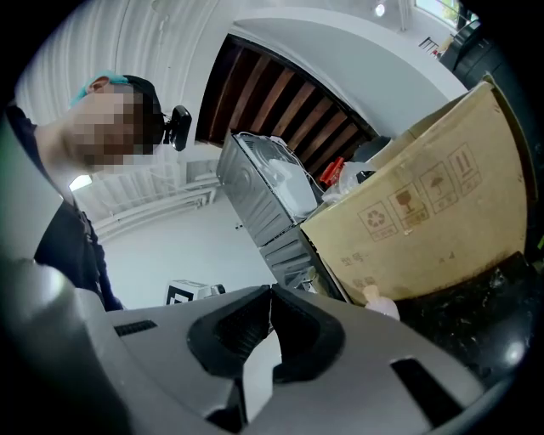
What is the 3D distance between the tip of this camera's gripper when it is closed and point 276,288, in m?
0.014

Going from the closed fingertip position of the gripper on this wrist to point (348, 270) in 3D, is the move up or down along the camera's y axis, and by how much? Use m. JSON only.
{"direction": "down", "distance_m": 0.074}

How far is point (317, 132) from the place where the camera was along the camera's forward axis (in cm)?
154.7

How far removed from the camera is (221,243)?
90.79 inches

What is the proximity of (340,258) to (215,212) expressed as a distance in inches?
103.01

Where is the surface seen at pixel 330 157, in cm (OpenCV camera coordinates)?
(89.8, -95.2, 178.5)

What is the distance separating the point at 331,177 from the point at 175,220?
2.588m

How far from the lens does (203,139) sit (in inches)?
55.91

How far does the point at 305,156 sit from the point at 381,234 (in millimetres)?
1914

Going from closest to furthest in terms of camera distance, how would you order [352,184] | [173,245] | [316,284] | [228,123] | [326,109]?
[316,284]
[352,184]
[326,109]
[228,123]
[173,245]

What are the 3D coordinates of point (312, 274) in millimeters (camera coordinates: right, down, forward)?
(109, 152, 325)

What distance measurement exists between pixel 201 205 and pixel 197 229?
0.523m

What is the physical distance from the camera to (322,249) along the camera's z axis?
0.307 meters

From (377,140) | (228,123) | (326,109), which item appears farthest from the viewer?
(228,123)

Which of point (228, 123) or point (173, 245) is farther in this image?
point (173, 245)

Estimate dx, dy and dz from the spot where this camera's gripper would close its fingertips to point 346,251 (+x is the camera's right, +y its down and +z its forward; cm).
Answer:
(17.4, 2.2, 15.5)

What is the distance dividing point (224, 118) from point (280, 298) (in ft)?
6.074

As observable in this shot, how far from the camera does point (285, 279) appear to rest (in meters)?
0.918

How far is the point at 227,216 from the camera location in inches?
103.38

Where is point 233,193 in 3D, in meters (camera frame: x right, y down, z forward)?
(-0.326, -0.215, 1.039)

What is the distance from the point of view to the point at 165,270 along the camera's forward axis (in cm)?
163.1

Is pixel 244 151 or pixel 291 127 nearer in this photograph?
pixel 244 151

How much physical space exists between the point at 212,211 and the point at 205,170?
0.871 m

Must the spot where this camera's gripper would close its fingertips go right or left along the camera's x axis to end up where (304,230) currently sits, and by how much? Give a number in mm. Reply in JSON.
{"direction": "right", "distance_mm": 90}

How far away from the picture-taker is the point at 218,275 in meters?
2.013

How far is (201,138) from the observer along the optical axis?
1416mm

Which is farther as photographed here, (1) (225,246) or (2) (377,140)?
(1) (225,246)
